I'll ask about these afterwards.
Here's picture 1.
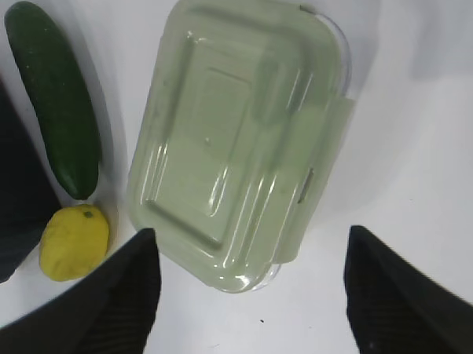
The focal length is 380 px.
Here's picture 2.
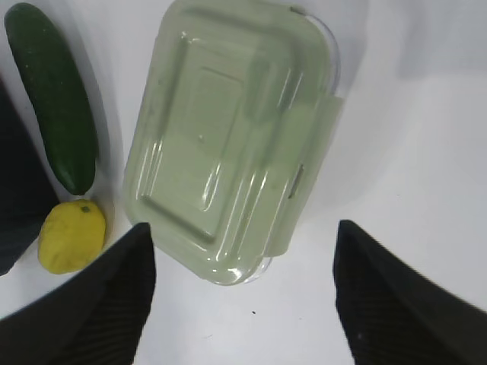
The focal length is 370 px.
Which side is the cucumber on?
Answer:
left
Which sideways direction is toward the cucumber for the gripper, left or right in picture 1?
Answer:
left
